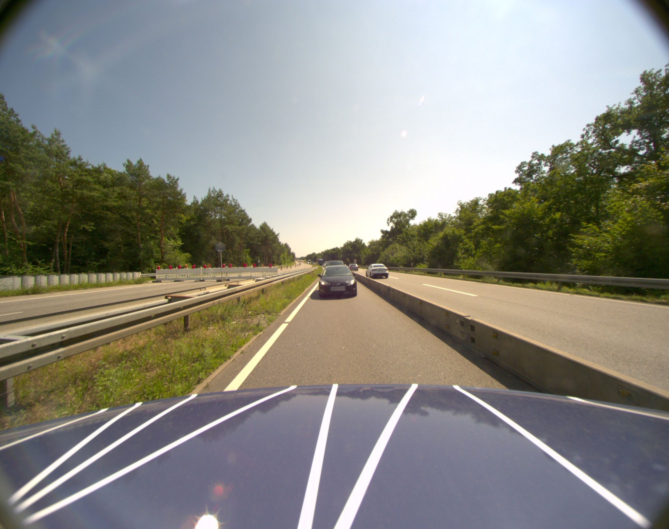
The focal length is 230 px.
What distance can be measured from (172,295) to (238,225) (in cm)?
4184

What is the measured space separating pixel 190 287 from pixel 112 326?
12.3 metres

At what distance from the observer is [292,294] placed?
11275mm

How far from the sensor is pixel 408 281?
64.8 ft

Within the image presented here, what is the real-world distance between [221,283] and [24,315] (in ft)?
34.6

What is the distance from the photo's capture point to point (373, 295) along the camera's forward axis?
12262 millimetres

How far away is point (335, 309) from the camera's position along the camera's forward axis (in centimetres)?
873

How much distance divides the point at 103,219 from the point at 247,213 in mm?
27769

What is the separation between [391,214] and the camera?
7422 cm

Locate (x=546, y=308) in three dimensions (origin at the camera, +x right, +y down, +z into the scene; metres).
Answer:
(6.95, 1.37, 7.74)

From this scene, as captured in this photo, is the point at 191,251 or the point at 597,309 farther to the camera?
the point at 191,251

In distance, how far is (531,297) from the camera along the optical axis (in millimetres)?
9993

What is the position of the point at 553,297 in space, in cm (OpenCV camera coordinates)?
(911, 129, 983)

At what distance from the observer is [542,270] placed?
17904 millimetres

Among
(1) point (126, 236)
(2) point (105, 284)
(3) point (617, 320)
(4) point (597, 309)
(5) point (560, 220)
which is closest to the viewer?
(3) point (617, 320)

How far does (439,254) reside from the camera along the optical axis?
99.3ft

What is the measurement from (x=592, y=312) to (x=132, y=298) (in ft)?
54.0

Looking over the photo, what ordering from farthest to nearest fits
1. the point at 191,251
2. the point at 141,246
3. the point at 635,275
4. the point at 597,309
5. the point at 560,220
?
1. the point at 191,251
2. the point at 141,246
3. the point at 560,220
4. the point at 635,275
5. the point at 597,309

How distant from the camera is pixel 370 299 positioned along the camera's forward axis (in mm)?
10782

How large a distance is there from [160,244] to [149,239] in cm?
195

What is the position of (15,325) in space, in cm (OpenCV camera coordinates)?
(-762, 139, 559)

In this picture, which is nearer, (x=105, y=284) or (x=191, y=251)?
(x=105, y=284)

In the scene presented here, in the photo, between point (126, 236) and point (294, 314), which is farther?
point (126, 236)
